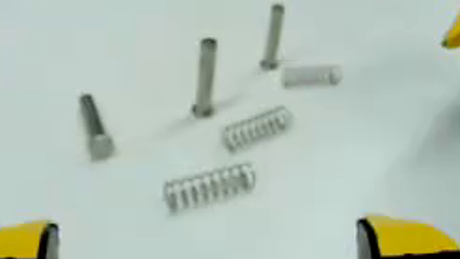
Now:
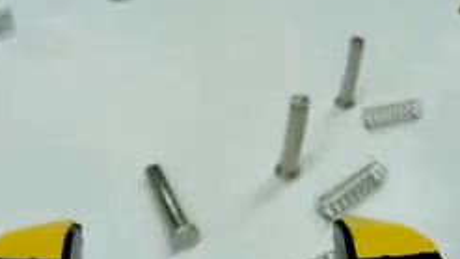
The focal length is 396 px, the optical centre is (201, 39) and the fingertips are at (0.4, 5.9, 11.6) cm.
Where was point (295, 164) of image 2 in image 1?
[208, 103]
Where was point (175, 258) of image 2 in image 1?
[95, 164]
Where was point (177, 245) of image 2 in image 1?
[96, 153]
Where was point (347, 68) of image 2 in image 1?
[269, 32]
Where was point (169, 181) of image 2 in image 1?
[96, 107]
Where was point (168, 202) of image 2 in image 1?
[93, 120]
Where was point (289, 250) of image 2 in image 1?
[190, 166]
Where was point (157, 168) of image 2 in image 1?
[89, 97]
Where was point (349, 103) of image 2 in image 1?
[272, 65]
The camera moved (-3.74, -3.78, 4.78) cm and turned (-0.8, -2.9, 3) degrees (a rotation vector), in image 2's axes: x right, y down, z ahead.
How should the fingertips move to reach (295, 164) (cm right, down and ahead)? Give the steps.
Same point in image 1: (208, 103)
Lens distortion: too large to triangulate
Depth ≈ 23.2 cm
Right of the camera ≈ 5.8 cm
Down from the camera ≈ 7.8 cm
Offset = (right, down, depth) − fingertips = (5.8, 7.8, 23.2) − (0.4, 5.9, 11.6) = (5.4, 1.9, 11.6) cm
If I closed now, would that point be between the fingertips? no
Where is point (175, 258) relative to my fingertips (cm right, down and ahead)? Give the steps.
Same point in image 1: (95, 164)
Lens distortion: too large to triangulate
Depth ≈ 18.5 cm
Right of the camera ≈ -1.4 cm
Down from the camera ≈ 11.5 cm
Offset = (right, down, depth) − fingertips = (-1.4, 11.5, 18.5) − (0.4, 5.9, 11.6) = (-1.8, 5.6, 6.9) cm
If I closed now, would that point be between the fingertips? no
